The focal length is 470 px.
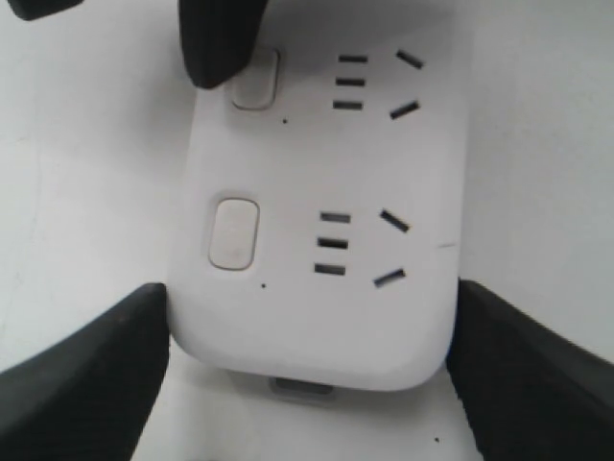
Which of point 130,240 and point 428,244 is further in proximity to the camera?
point 130,240

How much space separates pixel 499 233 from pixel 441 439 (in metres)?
0.066

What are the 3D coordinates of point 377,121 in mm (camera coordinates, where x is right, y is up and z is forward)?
(18, 22, 116)

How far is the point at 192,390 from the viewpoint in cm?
10.3

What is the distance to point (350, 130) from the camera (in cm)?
11.6

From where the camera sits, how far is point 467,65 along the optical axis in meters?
0.120

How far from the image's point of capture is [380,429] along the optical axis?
0.132m

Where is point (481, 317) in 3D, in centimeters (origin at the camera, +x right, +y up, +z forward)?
(3.6, -2.2, 9.8)

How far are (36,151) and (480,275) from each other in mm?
149

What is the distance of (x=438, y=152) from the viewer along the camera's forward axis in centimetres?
11.3

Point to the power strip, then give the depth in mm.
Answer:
(318,308), 107 mm

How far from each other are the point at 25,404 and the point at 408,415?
3.84 inches

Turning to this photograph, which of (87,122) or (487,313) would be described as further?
(87,122)

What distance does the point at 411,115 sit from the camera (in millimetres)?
116

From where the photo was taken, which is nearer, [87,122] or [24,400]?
[24,400]

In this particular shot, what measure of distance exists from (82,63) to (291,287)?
11.7 centimetres

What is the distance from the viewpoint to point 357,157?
0.114 meters

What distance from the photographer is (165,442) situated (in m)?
0.085
